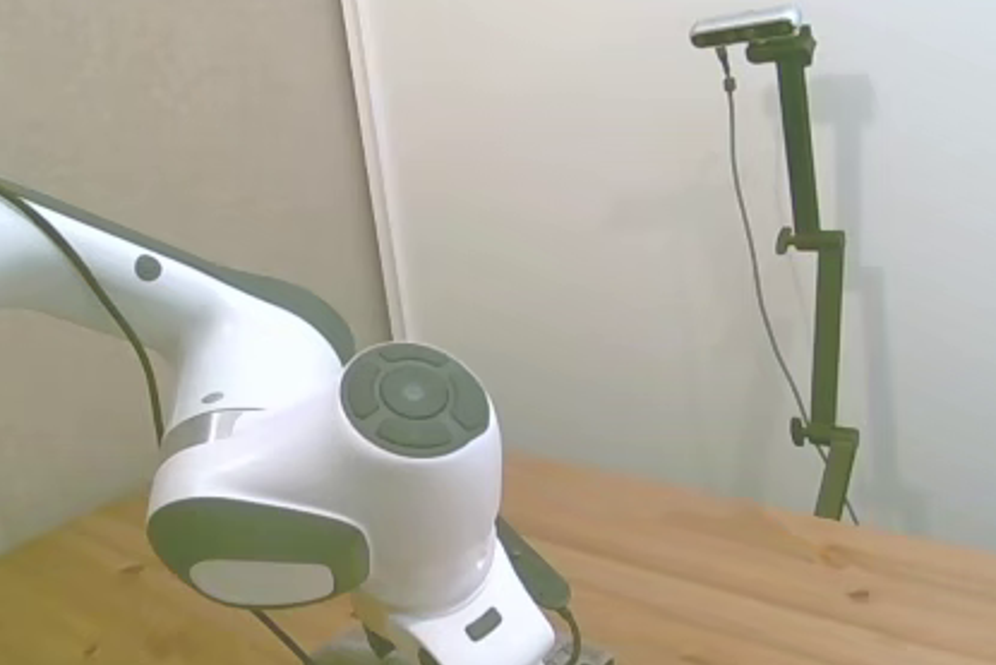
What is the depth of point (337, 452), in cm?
43.2
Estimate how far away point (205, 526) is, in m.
0.439
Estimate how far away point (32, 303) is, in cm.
48.1
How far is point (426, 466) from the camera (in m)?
0.428
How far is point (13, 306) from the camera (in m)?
0.476
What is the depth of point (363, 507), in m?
0.444
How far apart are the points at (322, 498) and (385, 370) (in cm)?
6.6
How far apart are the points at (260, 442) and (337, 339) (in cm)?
10.4
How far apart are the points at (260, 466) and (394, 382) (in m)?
0.074
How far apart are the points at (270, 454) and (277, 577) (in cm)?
6.1
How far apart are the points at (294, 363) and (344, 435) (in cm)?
8.5
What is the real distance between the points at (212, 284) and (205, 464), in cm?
10.9
